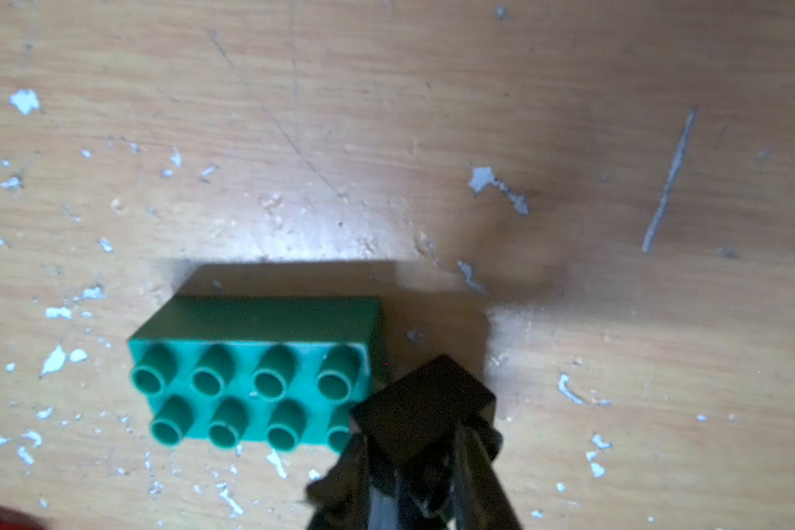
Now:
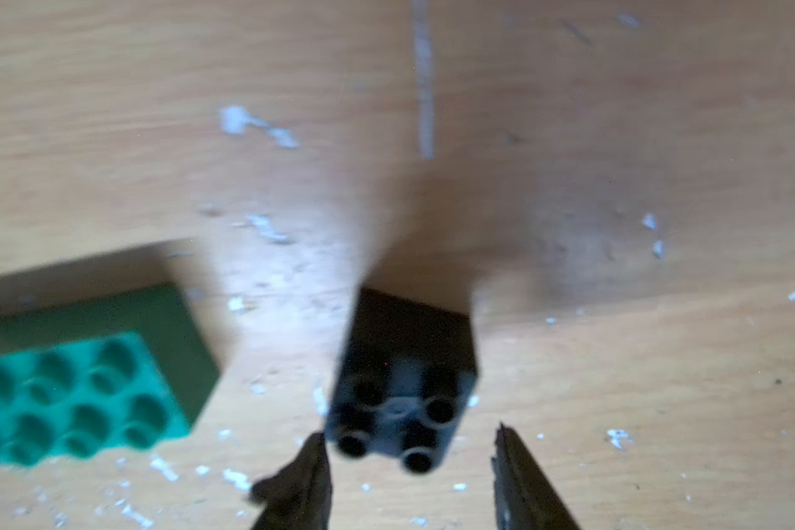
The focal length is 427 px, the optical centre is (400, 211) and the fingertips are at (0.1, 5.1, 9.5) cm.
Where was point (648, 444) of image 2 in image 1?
out of view
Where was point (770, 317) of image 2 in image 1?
out of view
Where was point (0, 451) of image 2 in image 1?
[195, 426]
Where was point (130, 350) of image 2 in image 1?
[361, 360]
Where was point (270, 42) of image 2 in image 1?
[540, 122]
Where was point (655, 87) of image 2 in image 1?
out of view
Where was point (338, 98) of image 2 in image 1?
[582, 183]
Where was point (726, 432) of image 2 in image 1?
out of view
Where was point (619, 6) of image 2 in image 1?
out of view
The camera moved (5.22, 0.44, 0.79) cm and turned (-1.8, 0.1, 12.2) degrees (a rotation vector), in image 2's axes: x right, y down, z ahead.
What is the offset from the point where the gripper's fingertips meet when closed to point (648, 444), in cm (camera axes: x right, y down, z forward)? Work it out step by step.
Same point in image 1: out of view, so can't triangulate
Estimated depth ≈ 12.6 cm
Right of the camera ≈ 7.3 cm
Down from the camera ≈ 6.4 cm
Offset = (right, down, depth) - fingertips = (7.3, 6.4, 12.6) - (0.1, 5.1, 9.5) = (7.2, 1.3, 3.1) cm
Would the fingertips close on that exact spot? no
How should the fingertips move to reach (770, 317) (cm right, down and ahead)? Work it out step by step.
Same point in image 1: out of view, so can't triangulate
Estimated depth ≈ 10.8 cm
Right of the camera ≈ 9.4 cm
Down from the camera ≈ 2.5 cm
Offset = (right, down, depth) - fingertips = (9.4, 2.5, 10.8) - (0.1, 5.1, 9.5) = (9.3, -2.6, 1.3) cm
Would the fingertips close on that exact spot? no
